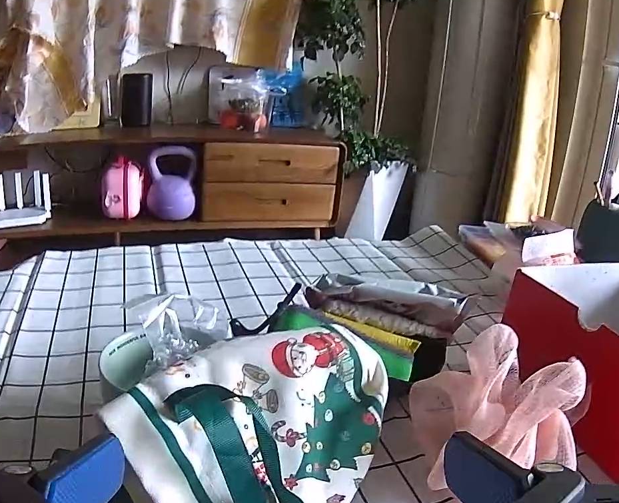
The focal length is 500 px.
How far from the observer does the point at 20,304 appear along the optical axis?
0.495 meters

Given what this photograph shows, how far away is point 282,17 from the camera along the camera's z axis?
1.781m

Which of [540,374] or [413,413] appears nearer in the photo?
[540,374]

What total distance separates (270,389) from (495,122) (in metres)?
1.845

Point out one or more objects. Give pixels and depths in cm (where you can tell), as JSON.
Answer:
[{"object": "crumpled clear plastic bag", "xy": [177, 328]}, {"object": "white Christmas-print cloth bag", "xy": [284, 428], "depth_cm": 25.6}, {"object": "puff", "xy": [510, 401], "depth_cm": 30.3}]

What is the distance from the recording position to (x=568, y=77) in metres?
1.665

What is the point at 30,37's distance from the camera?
1.451 meters

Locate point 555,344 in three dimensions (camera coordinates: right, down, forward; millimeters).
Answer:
(226, 78, 411)

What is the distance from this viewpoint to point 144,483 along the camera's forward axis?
0.680 feet

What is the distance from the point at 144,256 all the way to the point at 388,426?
41.1 cm

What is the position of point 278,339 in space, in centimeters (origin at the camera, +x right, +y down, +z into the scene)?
(-1.8, 5.0, 28.4)

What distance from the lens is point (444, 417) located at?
0.324m

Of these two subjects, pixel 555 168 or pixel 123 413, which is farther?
pixel 555 168

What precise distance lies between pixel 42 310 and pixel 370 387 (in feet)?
1.252

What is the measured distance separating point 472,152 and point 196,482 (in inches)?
74.05

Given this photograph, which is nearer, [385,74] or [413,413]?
[413,413]

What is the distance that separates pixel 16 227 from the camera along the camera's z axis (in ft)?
5.290

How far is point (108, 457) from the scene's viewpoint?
11.1 cm
